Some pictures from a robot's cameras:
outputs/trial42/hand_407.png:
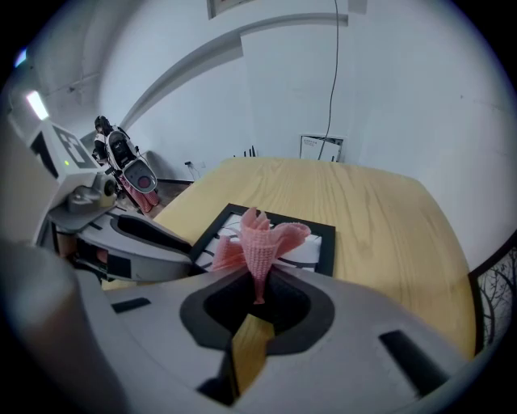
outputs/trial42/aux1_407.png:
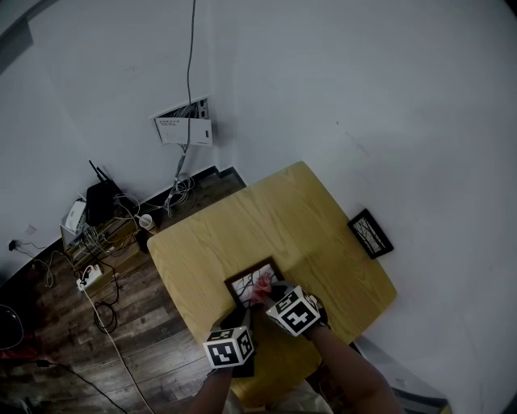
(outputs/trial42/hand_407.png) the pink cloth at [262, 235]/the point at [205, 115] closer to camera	pink cloth at [262, 235]
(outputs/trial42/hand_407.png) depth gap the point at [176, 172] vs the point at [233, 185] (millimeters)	1493
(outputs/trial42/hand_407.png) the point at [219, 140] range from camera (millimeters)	1135
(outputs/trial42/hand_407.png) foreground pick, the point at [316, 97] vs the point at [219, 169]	point at [219, 169]
